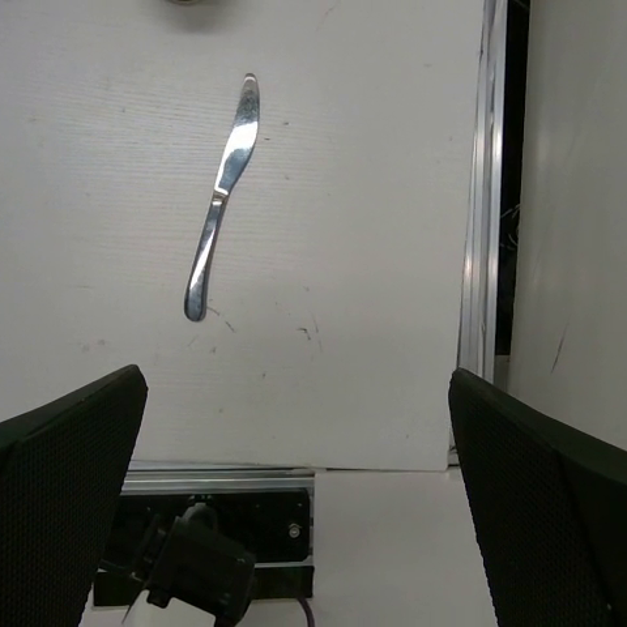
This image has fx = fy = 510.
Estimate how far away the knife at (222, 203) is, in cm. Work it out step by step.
Physical size ~ 21.9 cm
Opposite edges: (189, 318), (257, 84)
Apparent size = sqrt((257 - 189)**2 + (318 - 84)**2) = 244 px
Distance = focal length * physical size / apparent size = 510 * 21.9 / 244 = 45.8 cm
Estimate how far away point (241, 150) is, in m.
0.457
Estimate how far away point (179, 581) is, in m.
0.331
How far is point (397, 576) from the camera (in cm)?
50.0
